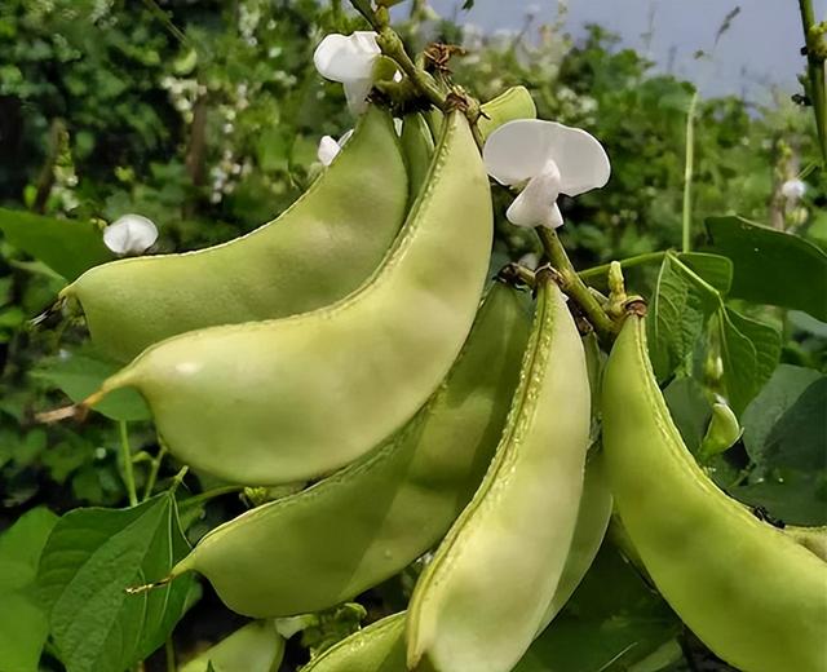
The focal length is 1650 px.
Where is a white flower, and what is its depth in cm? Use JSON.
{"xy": [544, 167], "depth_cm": 24.9}
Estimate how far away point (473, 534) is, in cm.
22.0
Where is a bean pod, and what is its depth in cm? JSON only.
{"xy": [261, 255], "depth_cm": 25.1}
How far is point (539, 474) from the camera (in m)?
0.228
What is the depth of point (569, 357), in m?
0.234
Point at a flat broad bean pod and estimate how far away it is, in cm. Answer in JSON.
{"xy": [331, 349], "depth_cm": 22.5}
